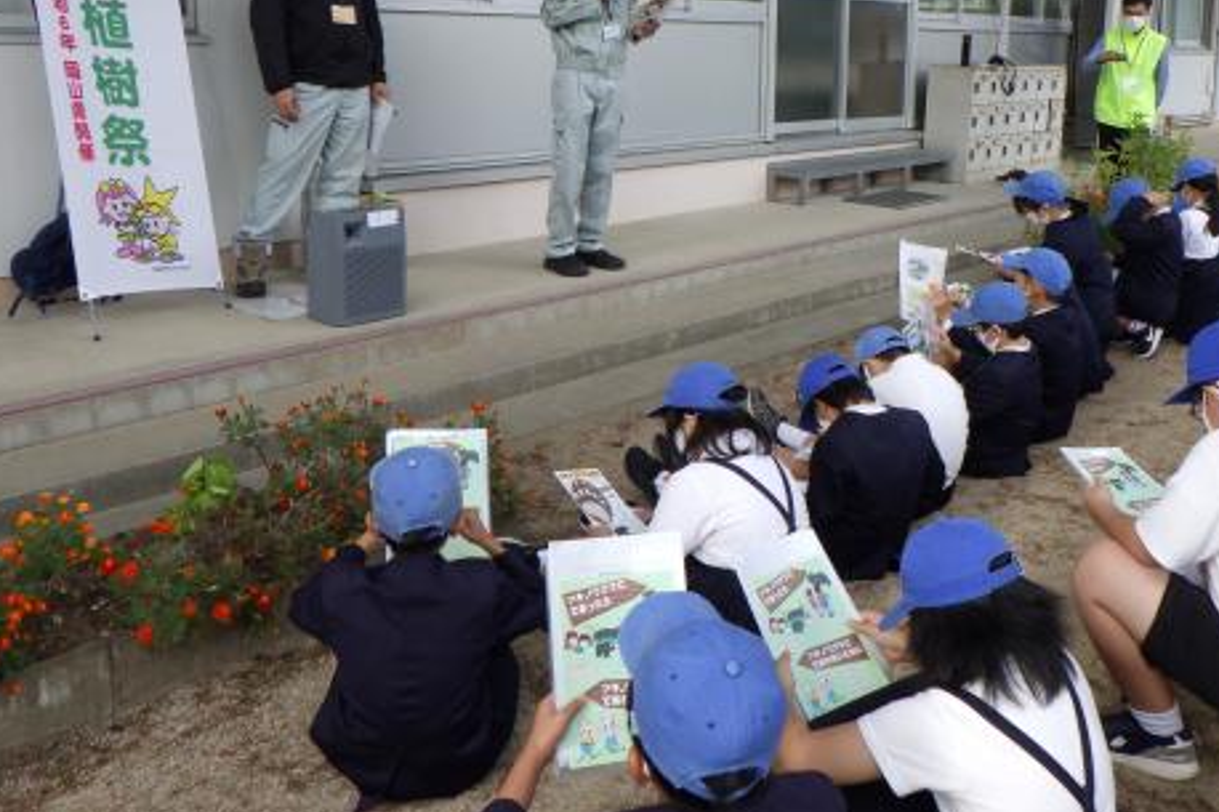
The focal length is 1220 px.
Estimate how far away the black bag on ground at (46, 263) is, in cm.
462.9
